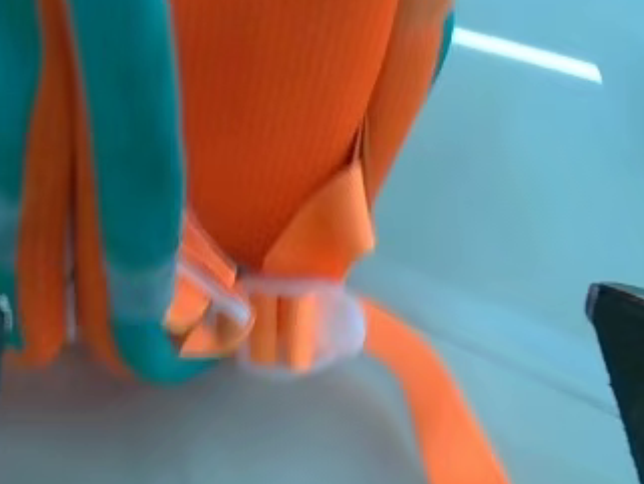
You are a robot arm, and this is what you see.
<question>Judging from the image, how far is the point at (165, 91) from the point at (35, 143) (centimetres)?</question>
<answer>2.4</answer>
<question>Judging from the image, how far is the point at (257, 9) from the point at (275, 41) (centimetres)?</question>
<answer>0.7</answer>
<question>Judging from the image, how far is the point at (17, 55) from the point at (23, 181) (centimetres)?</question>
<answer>2.6</answer>
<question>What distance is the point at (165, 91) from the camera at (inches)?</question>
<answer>4.4</answer>
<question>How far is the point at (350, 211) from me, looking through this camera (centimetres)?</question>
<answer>17.0</answer>
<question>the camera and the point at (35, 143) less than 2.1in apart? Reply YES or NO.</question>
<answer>NO.</answer>
